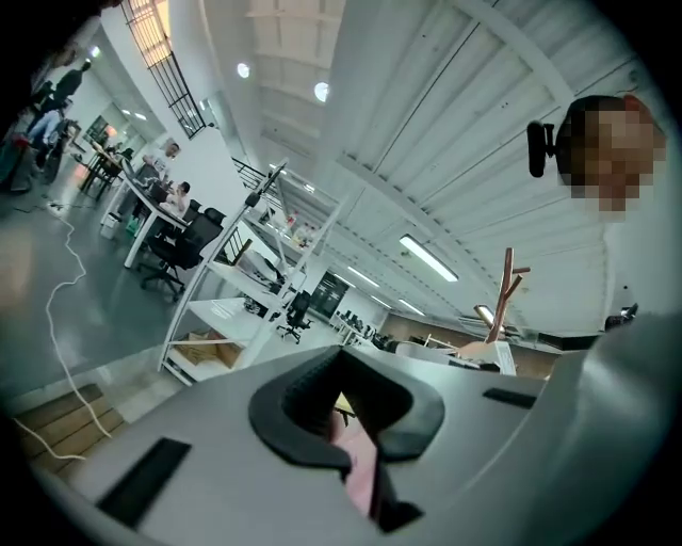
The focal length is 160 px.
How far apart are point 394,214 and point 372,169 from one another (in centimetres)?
83.0

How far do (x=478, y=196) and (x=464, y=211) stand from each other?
1.000 feet

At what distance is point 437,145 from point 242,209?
1774 millimetres

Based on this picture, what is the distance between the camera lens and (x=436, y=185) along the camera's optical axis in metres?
1.56

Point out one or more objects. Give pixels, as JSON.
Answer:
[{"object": "wooden coat rack", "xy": [507, 294]}]

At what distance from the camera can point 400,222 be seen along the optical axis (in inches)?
97.19

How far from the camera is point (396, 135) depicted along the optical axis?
1286 millimetres

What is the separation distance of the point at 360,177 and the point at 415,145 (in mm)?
752

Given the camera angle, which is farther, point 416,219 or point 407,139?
point 416,219

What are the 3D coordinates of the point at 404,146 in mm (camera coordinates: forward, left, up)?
(1355, -645, 1286)

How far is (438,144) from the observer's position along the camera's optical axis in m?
1.14

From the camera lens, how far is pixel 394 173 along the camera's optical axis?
68.16 inches

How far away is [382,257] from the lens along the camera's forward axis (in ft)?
12.71

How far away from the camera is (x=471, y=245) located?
6.598 ft

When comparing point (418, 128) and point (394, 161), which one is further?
point (394, 161)

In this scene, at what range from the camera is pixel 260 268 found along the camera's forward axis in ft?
5.16

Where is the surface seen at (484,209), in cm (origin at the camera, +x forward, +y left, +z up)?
(141.4, -162.0, 70.6)

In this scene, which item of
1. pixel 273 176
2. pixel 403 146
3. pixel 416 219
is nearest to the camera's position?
pixel 273 176
